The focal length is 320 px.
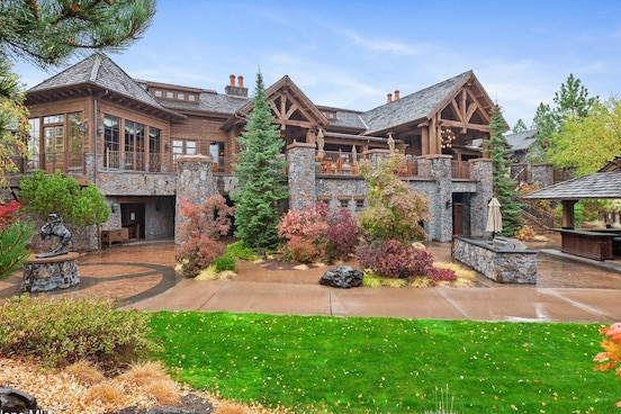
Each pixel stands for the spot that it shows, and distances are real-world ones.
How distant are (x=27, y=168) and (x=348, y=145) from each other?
740 inches

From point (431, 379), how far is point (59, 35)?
566cm

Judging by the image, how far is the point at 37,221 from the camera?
585 inches

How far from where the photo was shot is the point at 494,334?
5.83 meters

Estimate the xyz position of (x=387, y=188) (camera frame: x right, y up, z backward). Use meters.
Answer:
(2.43, 0.61, -10.20)

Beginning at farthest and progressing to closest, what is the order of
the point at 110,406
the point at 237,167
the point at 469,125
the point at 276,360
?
the point at 469,125, the point at 237,167, the point at 276,360, the point at 110,406

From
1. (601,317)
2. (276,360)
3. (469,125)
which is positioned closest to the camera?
(276,360)

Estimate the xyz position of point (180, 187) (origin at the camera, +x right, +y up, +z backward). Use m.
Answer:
(-6.22, 0.96, -15.01)

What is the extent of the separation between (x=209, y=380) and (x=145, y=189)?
47.2ft

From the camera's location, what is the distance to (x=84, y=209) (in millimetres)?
12532

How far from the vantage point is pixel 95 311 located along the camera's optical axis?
15.1 ft

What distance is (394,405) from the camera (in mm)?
3917

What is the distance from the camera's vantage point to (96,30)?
8.90ft

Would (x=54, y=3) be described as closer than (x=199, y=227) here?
Yes

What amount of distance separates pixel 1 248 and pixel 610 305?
35.0 ft

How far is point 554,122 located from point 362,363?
42.8 meters

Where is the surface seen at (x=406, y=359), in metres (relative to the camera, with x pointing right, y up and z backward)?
(1.44, -2.28, -4.92)

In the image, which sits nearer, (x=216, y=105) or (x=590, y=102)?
(x=216, y=105)

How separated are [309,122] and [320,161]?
428 cm

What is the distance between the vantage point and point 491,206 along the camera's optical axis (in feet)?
41.0

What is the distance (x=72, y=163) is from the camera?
15608 millimetres

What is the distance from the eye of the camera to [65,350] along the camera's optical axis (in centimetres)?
395
